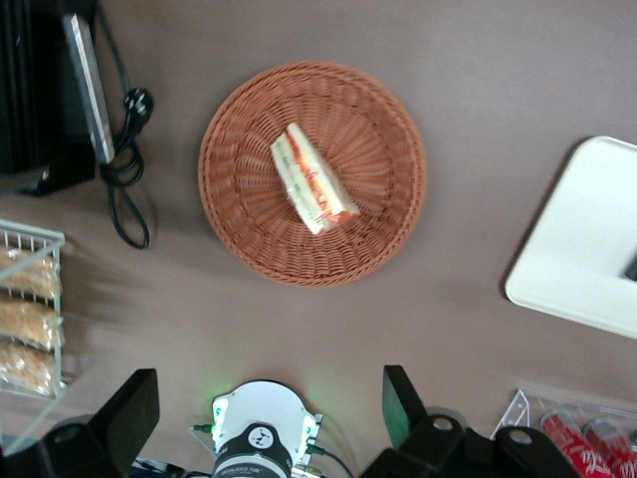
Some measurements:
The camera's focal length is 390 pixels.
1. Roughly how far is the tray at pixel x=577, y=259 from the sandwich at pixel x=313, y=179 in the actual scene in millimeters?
About 429 mm.
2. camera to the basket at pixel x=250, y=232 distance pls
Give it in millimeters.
About 554 mm.
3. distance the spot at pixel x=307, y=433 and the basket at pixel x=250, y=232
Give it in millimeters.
About 399 mm.
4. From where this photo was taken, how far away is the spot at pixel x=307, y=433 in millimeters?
About 703 mm.
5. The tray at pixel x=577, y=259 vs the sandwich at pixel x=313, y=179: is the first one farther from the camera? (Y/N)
Y.
